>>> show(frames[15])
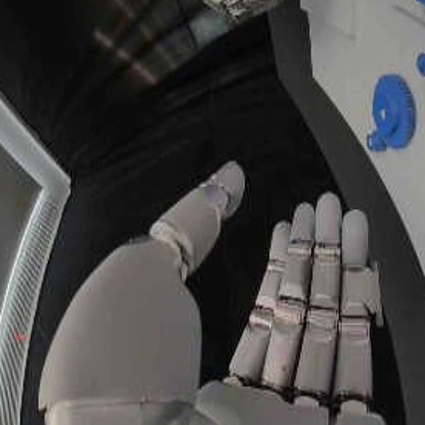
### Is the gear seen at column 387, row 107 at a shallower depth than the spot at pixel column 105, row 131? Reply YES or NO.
YES

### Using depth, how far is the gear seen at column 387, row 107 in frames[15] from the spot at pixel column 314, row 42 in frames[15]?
About 0.215 metres, straight-line.

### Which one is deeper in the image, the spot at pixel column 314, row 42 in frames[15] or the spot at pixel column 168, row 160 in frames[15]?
The spot at pixel column 168, row 160 in frames[15].

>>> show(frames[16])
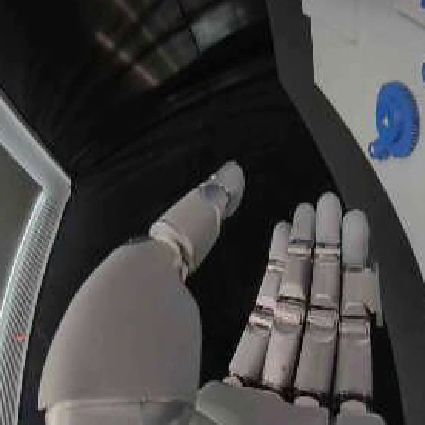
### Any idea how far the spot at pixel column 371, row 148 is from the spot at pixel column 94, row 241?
~1.199 metres

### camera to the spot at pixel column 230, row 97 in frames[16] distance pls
It's roughly 1.218 metres from the lens.

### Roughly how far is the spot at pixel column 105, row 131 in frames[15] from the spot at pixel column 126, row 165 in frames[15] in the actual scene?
The distance is about 0.489 metres.

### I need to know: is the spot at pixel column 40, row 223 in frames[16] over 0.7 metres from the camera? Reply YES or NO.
YES

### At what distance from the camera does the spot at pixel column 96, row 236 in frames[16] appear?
It's 1.063 metres away.

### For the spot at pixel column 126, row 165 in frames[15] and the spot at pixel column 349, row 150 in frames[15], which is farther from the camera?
the spot at pixel column 126, row 165 in frames[15]

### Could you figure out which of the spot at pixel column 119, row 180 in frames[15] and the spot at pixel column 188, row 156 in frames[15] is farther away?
The spot at pixel column 119, row 180 in frames[15] is deeper.

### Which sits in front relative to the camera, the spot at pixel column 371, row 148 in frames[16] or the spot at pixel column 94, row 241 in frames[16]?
The spot at pixel column 371, row 148 in frames[16] is in front.

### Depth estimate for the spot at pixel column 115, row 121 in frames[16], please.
Somewhere near 1.458 metres.

